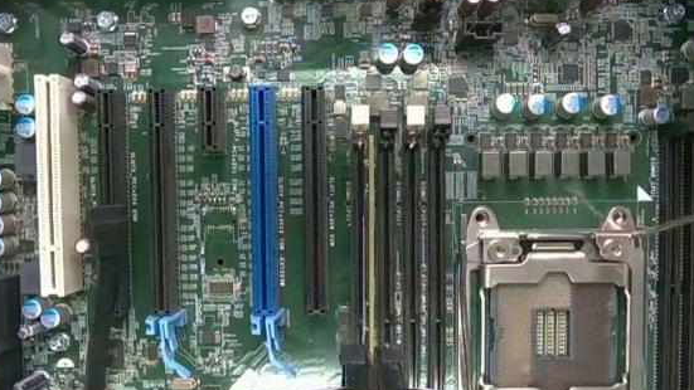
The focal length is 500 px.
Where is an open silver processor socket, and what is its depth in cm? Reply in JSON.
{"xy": [554, 318], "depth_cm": 20.1}
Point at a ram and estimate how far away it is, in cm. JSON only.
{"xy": [372, 243], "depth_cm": 20.1}
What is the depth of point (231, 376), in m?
0.205
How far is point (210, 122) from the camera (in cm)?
19.1
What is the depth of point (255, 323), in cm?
19.4
